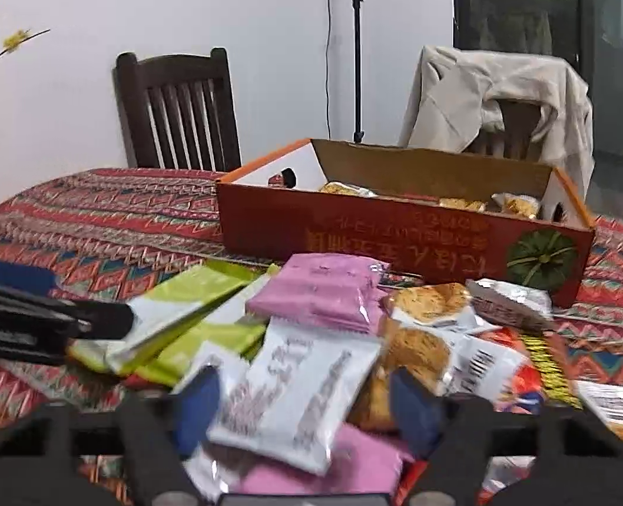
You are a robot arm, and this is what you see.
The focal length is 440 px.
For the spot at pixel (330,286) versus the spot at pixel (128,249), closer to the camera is the spot at pixel (330,286).
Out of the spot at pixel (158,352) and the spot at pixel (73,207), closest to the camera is the spot at pixel (158,352).
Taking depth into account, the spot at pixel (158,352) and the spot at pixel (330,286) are twelve centimetres apart.
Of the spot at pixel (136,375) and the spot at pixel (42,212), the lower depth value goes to the spot at pixel (136,375).
